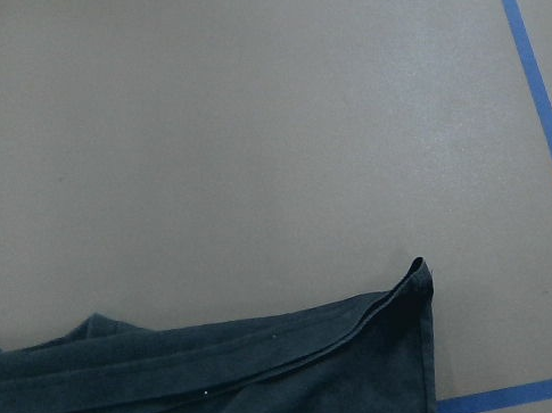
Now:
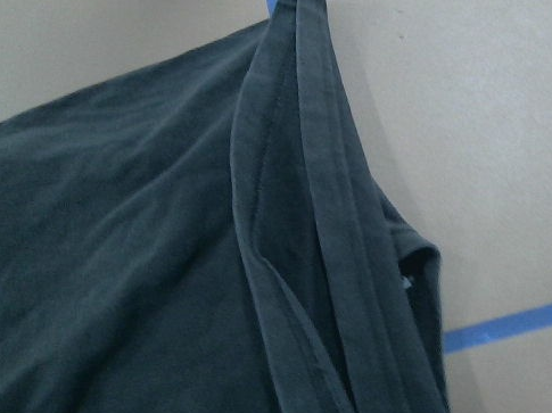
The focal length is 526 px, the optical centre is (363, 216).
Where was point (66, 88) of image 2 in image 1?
out of view
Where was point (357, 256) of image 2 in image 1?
out of view
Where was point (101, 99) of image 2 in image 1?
out of view
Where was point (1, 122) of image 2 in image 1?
out of view
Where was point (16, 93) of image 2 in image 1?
out of view
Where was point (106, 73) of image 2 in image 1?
out of view
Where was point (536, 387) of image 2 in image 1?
out of view
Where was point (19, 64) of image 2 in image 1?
out of view
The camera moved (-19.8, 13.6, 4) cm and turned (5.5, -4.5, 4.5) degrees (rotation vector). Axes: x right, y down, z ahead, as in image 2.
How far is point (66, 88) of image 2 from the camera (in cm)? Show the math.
Same point in image 1: out of view, so can't triangulate
Estimated depth ≈ 36.1 cm
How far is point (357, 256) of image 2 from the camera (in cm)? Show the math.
Same point in image 1: out of view, so can't triangulate
Estimated depth ≈ 25.3 cm
